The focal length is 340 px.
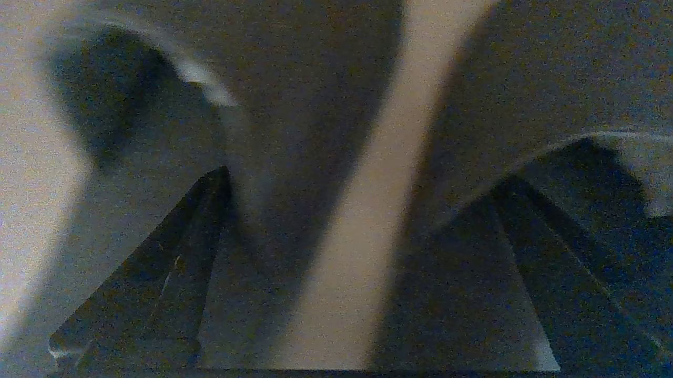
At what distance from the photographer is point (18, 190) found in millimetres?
134

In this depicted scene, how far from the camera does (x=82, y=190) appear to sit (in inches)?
4.11

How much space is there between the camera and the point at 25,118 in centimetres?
13.8

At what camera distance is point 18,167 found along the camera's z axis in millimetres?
135

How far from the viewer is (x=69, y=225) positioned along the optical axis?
10.4cm

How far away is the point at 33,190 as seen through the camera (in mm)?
130

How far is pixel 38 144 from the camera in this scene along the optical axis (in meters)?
0.136
